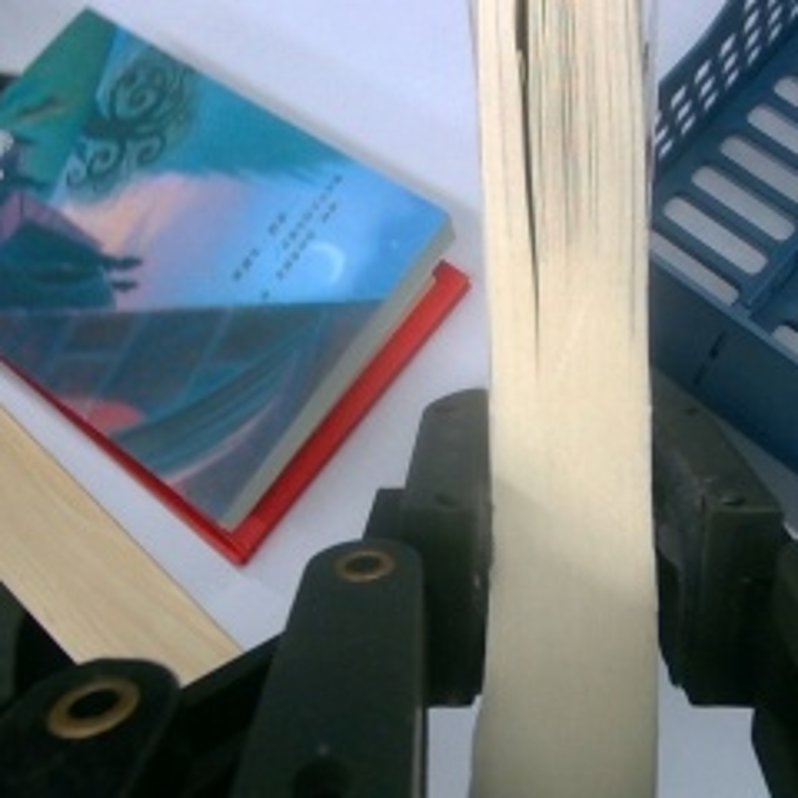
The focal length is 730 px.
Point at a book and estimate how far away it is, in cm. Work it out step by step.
Position in the image: (184, 264)
Opposite edges: (55, 404), (289, 123)
Size in the image = √((289 - 55)² + (404 - 123)²) = 366 px
True size ≈ 16.9 cm
Depth = focal length · true size / size in the image = 730 · 16.9 / 366 = 33.7 cm
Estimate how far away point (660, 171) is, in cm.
36.4
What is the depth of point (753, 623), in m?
0.079
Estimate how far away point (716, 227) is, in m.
0.364
